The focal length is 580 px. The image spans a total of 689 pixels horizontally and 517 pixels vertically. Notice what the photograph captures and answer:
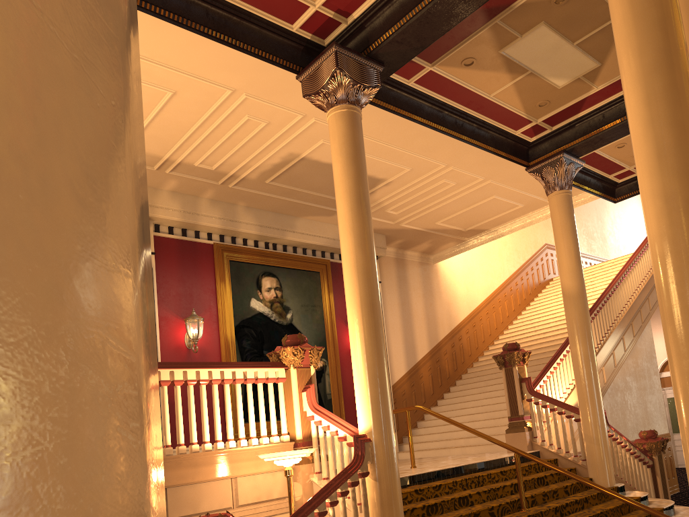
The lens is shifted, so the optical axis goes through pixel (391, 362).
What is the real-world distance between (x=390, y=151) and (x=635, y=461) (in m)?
6.23

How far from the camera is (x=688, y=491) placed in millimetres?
13203

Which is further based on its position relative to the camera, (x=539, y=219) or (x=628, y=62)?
(x=539, y=219)

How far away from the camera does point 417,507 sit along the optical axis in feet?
20.9

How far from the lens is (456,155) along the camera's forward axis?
9336 mm

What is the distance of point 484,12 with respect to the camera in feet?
19.7

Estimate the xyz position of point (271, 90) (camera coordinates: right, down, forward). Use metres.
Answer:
(-1.48, -3.28, 7.06)

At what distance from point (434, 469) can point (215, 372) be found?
3.19 meters

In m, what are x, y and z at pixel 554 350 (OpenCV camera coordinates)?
(3.64, -0.27, 12.97)

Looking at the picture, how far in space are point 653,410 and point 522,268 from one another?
6086 millimetres

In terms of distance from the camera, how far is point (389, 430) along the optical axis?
556 centimetres

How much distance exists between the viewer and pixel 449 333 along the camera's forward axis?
1451 centimetres

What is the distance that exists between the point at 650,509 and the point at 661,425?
7.98 m

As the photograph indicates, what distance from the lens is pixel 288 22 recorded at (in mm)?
5808

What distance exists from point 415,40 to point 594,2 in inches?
76.2

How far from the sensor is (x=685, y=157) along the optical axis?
9.97 ft

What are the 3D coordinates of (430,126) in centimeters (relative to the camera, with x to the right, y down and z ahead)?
(47, -305, 756)

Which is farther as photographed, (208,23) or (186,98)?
(186,98)

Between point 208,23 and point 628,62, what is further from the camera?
point 208,23

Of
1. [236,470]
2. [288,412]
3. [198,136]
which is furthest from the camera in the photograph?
[198,136]

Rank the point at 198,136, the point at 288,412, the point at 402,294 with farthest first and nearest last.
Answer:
the point at 402,294 > the point at 198,136 > the point at 288,412

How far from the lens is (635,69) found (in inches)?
126

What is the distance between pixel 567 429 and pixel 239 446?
6448 millimetres
